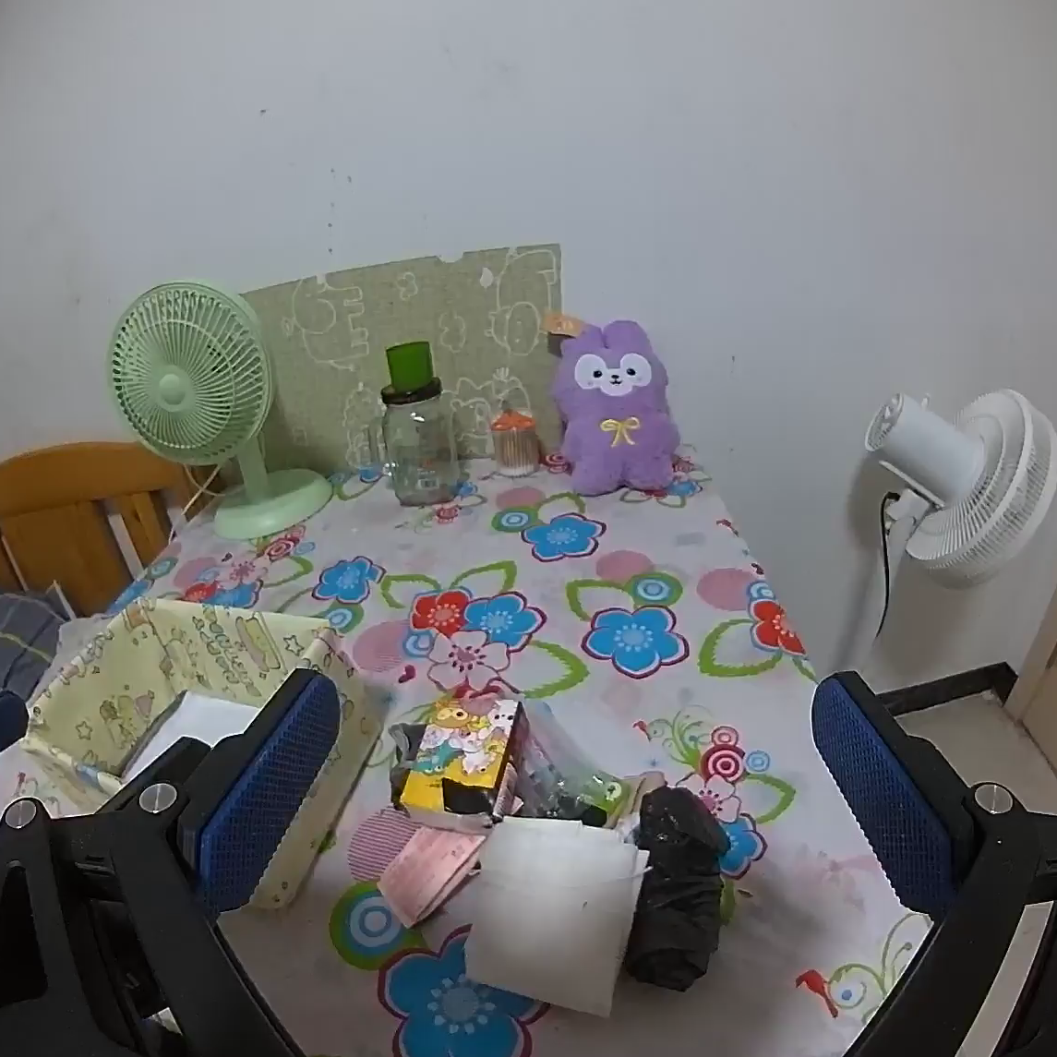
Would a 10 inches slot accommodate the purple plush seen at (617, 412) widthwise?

yes

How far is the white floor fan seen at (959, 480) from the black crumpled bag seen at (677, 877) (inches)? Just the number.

25.1

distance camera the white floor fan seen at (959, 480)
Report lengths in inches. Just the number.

24.3

